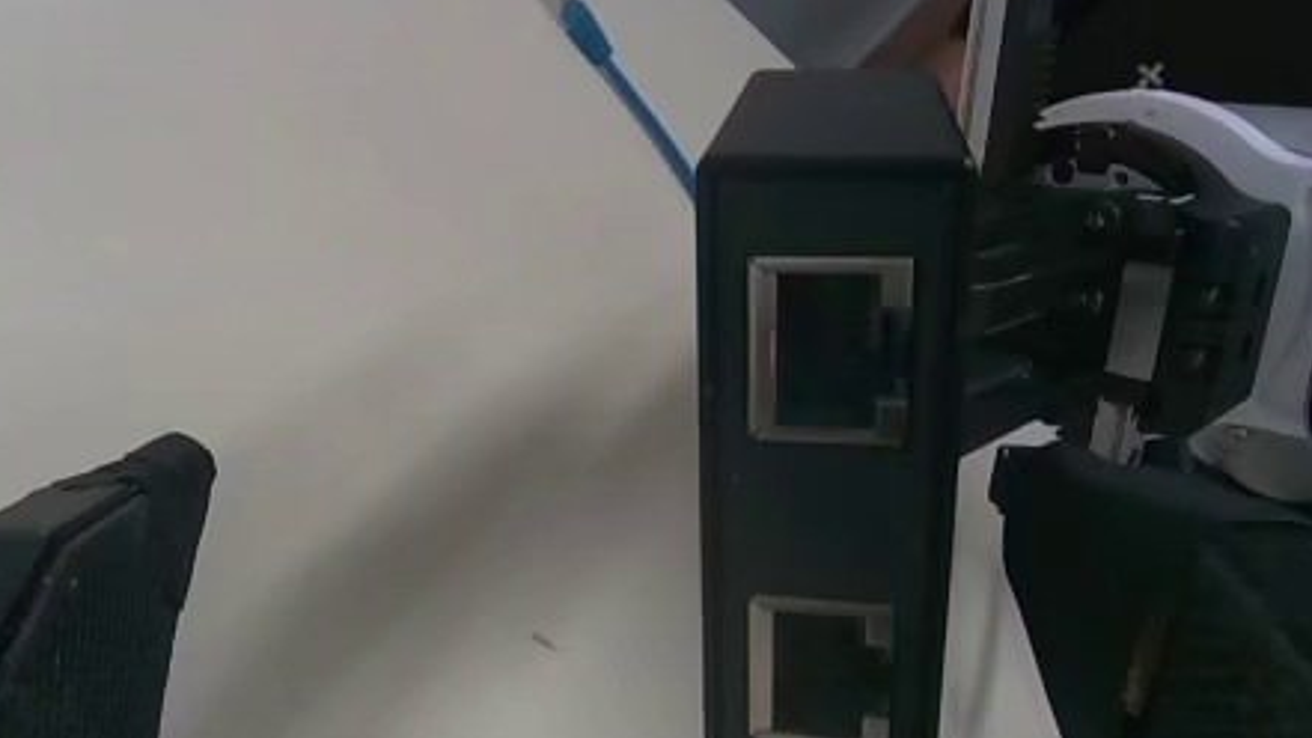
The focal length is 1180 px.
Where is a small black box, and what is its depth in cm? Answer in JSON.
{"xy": [837, 171], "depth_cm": 9.5}
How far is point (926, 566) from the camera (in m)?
0.102
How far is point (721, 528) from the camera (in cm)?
10.6
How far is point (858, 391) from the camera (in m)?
0.099
